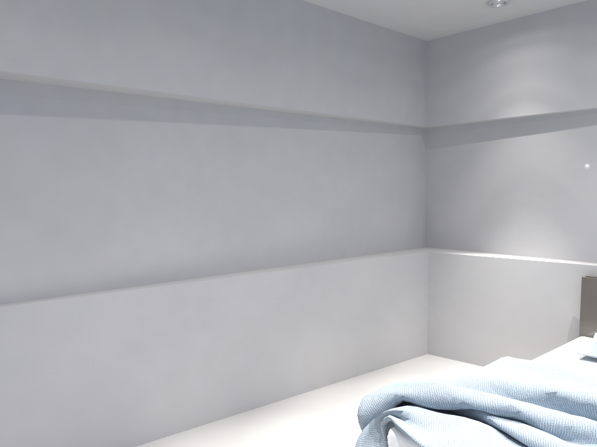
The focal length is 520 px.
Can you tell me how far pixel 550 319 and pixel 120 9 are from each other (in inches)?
139

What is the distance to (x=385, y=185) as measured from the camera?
14.5 ft

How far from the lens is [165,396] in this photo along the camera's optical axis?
3.03 meters

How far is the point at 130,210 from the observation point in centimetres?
295

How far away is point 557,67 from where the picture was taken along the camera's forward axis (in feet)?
12.4

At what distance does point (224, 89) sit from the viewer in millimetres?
3149

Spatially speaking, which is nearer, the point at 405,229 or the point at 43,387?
the point at 43,387

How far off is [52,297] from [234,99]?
154 centimetres

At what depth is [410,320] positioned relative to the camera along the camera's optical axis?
14.3 ft

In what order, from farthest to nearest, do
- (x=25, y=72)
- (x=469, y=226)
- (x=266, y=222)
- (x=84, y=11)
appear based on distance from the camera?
(x=469, y=226) → (x=266, y=222) → (x=84, y=11) → (x=25, y=72)

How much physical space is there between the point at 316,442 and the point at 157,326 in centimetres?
113

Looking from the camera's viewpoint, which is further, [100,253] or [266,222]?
[266,222]

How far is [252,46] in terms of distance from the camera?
129 inches

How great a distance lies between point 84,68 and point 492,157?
317 centimetres

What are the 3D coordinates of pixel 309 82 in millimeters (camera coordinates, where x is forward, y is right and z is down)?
(3631, 80, -989)

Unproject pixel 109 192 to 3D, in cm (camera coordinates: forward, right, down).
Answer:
(286, -105, -17)

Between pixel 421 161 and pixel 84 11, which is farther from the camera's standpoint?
pixel 421 161

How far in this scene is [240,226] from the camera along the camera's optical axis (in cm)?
345

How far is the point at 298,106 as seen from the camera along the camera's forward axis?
3.57 metres

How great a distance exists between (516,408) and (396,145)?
2.80 meters

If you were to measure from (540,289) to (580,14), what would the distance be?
6.52 feet

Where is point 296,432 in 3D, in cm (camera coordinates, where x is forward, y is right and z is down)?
(309, -1, 125)

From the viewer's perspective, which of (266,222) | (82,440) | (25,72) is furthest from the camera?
(266,222)
